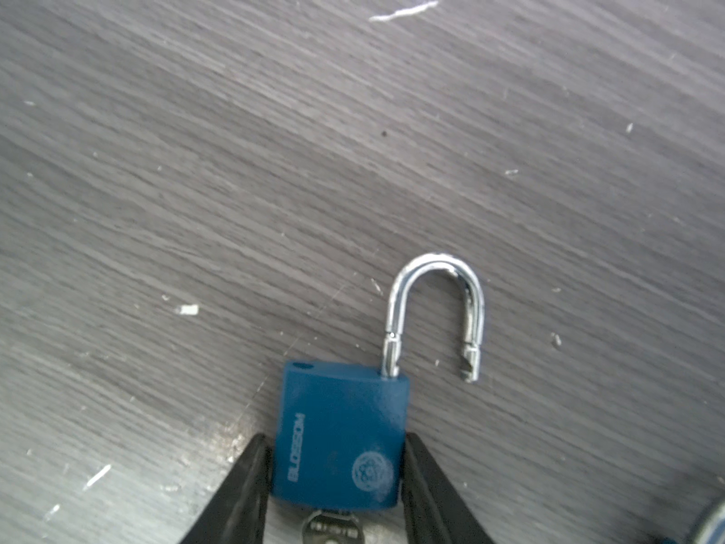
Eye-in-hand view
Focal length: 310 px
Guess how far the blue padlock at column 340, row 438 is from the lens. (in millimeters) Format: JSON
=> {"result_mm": 84}
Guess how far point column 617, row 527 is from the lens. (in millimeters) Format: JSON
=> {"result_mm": 106}
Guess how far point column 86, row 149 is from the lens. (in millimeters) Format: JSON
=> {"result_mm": 92}
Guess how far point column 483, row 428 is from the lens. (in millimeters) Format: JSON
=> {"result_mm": 103}
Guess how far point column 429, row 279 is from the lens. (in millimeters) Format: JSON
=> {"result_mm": 102}
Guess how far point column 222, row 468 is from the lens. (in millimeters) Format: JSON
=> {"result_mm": 94}
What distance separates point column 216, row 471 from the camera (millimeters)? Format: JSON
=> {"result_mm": 93}
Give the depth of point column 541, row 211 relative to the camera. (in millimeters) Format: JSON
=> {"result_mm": 107}
